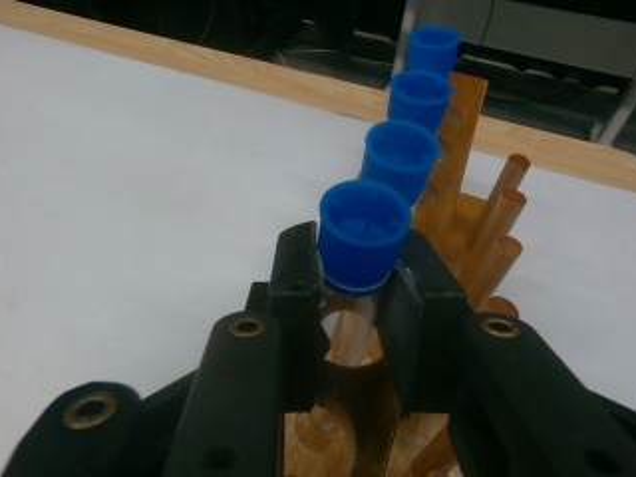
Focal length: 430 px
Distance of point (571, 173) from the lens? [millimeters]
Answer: 347
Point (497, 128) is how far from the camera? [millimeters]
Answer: 389
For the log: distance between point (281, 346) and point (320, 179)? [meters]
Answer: 0.227
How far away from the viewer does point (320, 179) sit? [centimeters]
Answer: 28.6
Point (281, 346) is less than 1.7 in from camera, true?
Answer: no
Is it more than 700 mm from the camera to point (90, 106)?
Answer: no
